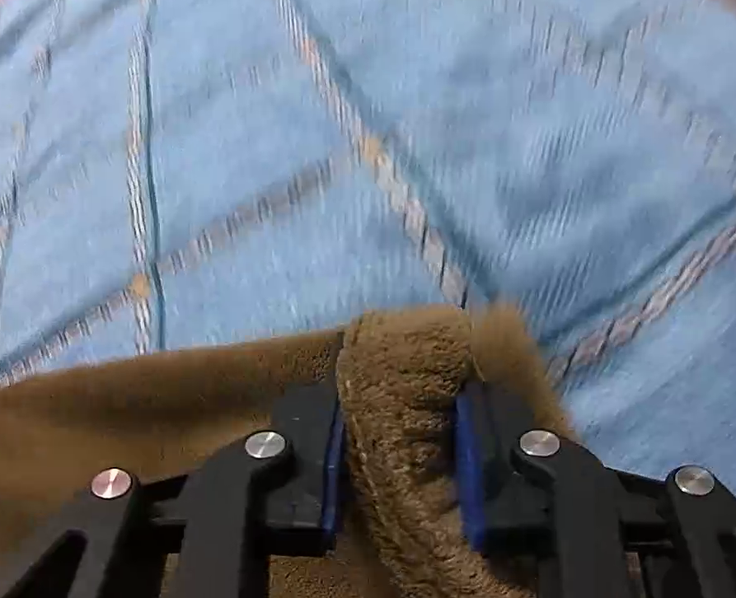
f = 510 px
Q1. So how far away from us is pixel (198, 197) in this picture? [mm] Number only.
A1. 254

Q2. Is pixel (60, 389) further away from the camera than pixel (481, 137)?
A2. No.

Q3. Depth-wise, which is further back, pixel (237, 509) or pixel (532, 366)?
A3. pixel (532, 366)

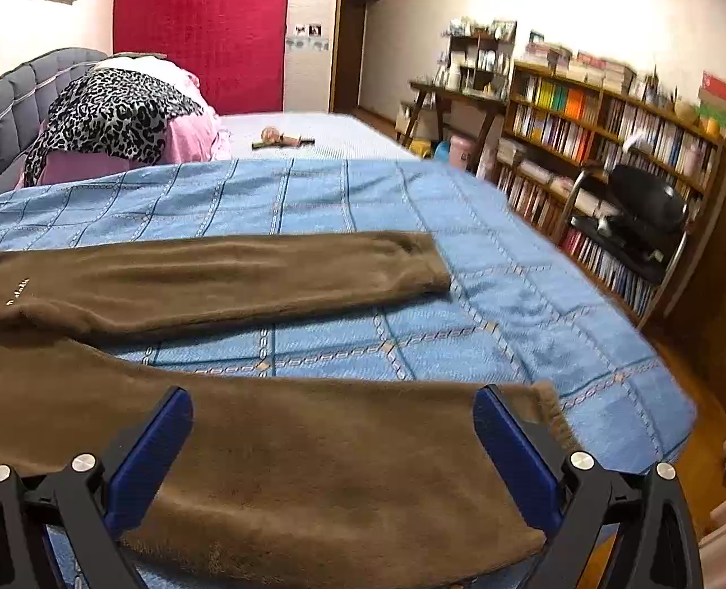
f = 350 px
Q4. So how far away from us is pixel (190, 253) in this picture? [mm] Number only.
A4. 461

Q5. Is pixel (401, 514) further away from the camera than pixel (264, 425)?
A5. No.

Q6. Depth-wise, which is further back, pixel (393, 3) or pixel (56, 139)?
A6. pixel (393, 3)

